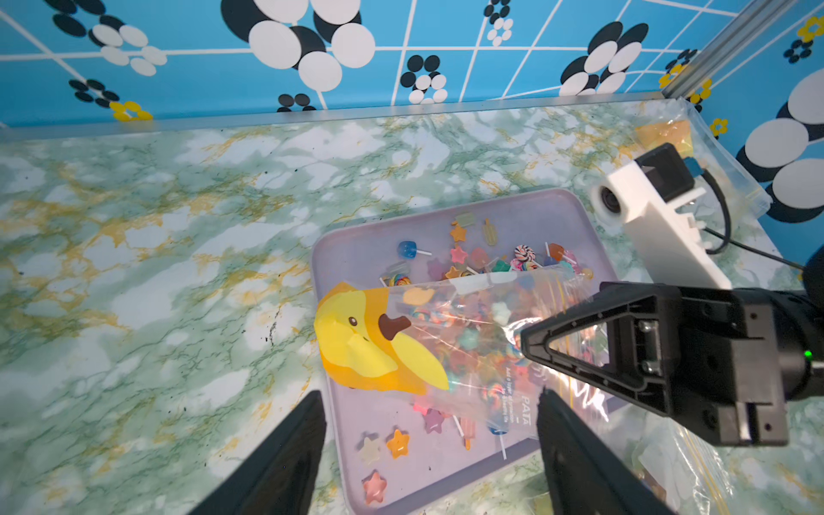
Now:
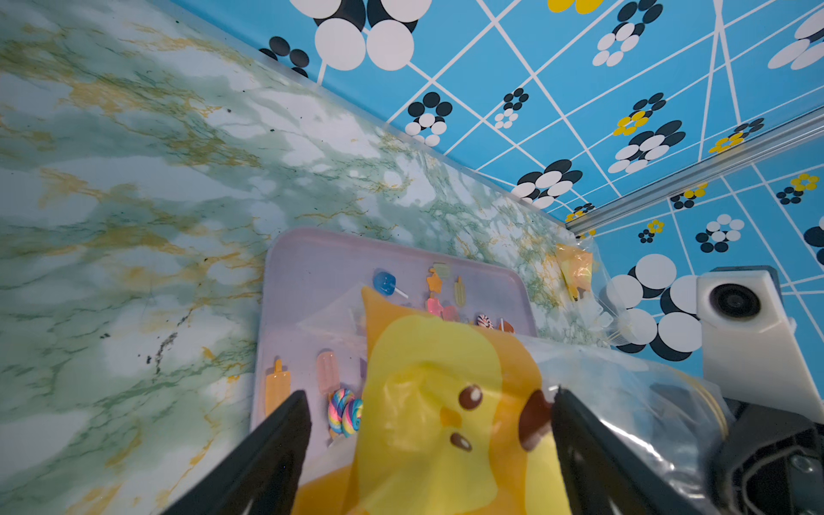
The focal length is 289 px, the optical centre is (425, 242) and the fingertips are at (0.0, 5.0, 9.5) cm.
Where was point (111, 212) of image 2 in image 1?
[226, 266]
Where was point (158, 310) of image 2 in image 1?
[263, 311]
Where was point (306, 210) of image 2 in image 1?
[333, 217]
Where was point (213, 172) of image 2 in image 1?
[268, 219]
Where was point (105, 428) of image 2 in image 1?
[257, 376]
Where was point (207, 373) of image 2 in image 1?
[298, 340]
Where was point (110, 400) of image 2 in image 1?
[255, 362]
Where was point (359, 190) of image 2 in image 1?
[372, 182]
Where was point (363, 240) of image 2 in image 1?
[380, 223]
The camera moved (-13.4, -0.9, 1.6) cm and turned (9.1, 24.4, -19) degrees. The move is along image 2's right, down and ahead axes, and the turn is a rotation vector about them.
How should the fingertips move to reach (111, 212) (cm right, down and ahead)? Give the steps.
In image 1: (226, 266)
Lens distortion: small
With the camera's turn undone = (226, 266) rotated by (-9.1, -24.4, 19) degrees = (-61, 205)
Disparity in x = -61 - 111 = -172 px
Pixels from centre = -61 - 425 = -486 px
Depth = (focal length * move right - pixels from centre * move ahead) / disparity = (289 * (-13.4) - (-486) * 1.6) / (-172) = (-3872.6 - (-777.6)) / (-172) = -3095 / (-172) = 18.0 cm
Right of the camera ~ -19.7 cm
Down from the camera ~ -1.7 cm
From the fingertips = (right, down, depth) - fingertips = (-19.7, -1.7, 18.0) - (0.0, 5.0, 9.5) = (-19.7, -6.7, 8.5) cm
Between the fingers? no
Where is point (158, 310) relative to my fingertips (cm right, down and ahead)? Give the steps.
In image 1: (263, 311)
Lens distortion: small
With the camera's turn undone = (263, 311) rotated by (-9.1, -24.4, 19) degrees = (-20, 292)
Disparity in x = -20 - 158 = -178 px
Pixels from centre = -20 - 425 = -445 px
Depth = (focal length * move right - pixels from centre * move ahead) / disparity = (289 * (-13.4) - (-445) * 1.6) / (-178) = (-3872.6 - (-712)) / (-178) = -3160.6 / (-178) = 17.8 cm
Right of the camera ~ -16.6 cm
Down from the camera ~ 3.9 cm
From the fingertips = (right, down, depth) - fingertips = (-16.6, 3.9, 17.8) - (0.0, 5.0, 9.5) = (-16.6, -1.1, 8.3) cm
Between the fingers? no
